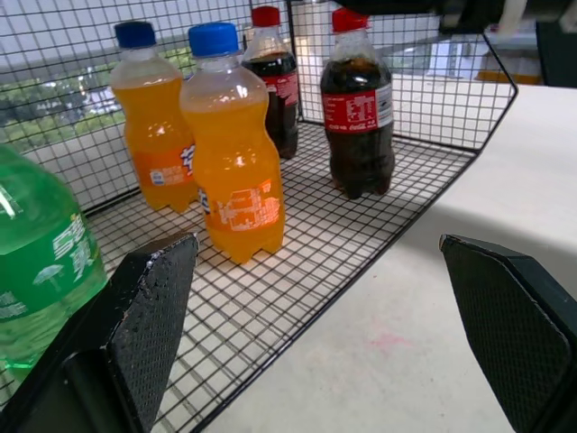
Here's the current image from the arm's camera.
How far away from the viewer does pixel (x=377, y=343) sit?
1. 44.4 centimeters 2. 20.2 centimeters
2
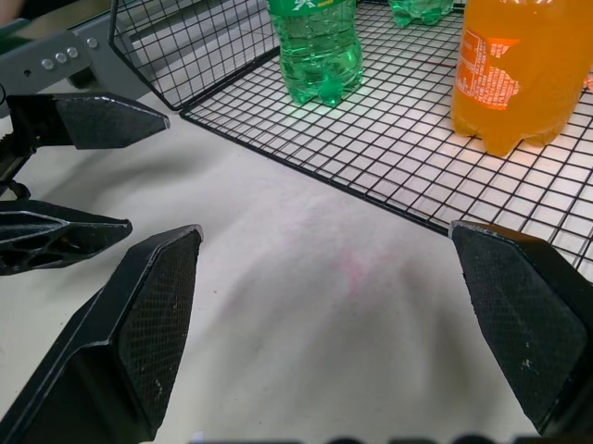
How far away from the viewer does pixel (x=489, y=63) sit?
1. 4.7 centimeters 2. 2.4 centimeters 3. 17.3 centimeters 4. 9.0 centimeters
3
